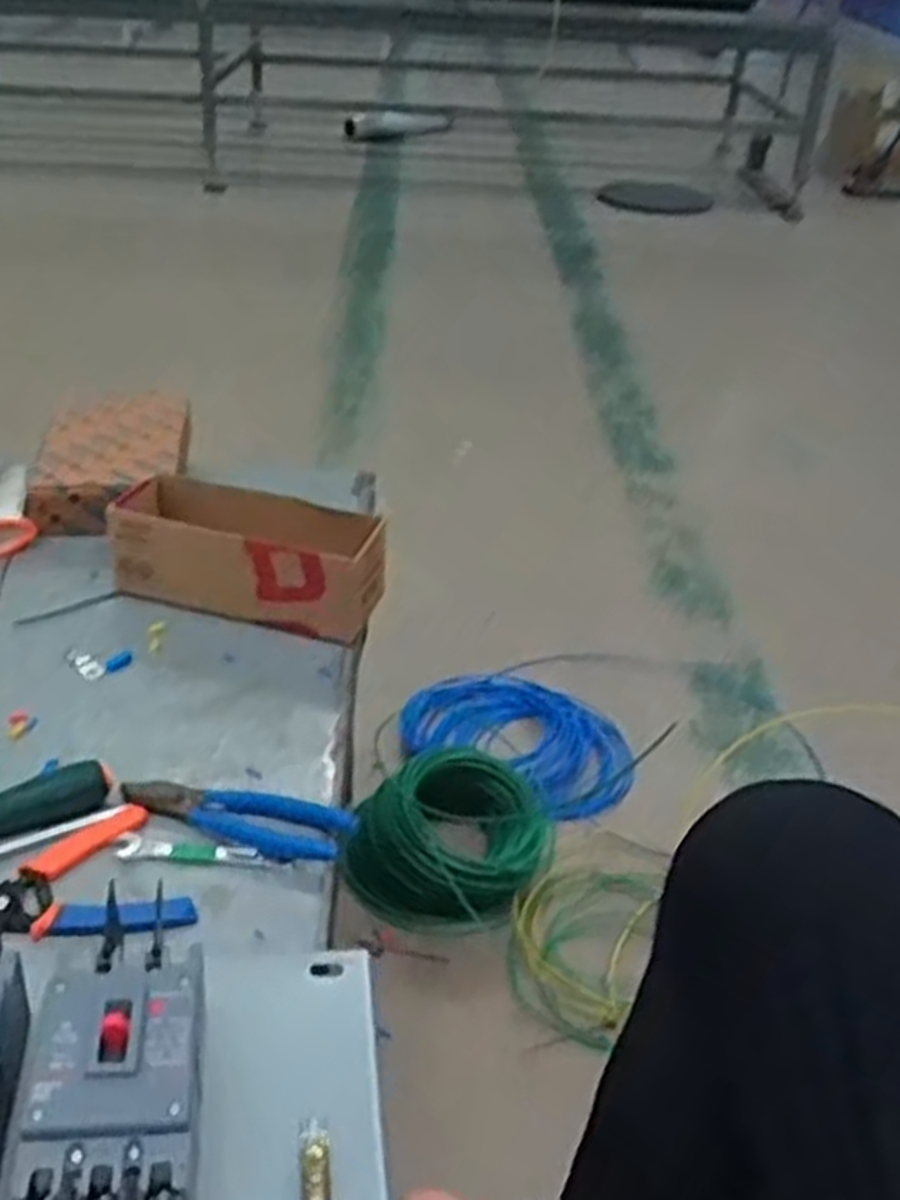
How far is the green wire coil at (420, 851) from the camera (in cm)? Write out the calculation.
Opposite edges: (344, 840), (553, 839)
Physical span across the line of sight ~ 23.7 cm
Span in the image = sqrt((553 - 344)**2 + (840 - 839)**2) = 209 px
Focal length ~ 1130 px
Distance = focal length * physical span / span in the image = 1130 * 23.7 / 209 = 128.1 cm
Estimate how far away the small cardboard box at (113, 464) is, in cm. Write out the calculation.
Opposite edges: (30, 466), (186, 466)
Physical span across the line of sight ~ 15.8 cm
Span in the image = 186 - 30 = 156 px
Distance = focal length * physical span / span in the image = 1130 * 15.8 / 156 = 114.4 cm
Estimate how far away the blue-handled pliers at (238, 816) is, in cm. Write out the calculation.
Opposite edges: (120, 789), (339, 840)
Physical span across the line of sight ~ 15.2 cm
Span in the image = sqrt((339 - 120)**2 + (840 - 789)**2) = 225 px
Distance = focal length * physical span / span in the image = 1130 * 15.2 / 225 = 76.3 cm
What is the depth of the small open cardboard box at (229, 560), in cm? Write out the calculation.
Opposite edges: (107, 527), (385, 585)
Physical span across the line of sight ~ 24.4 cm
Span in the image = sqrt((385 - 107)**2 + (585 - 527)**2) = 284 px
Distance = focal length * physical span / span in the image = 1130 * 24.4 / 284 = 97.1 cm
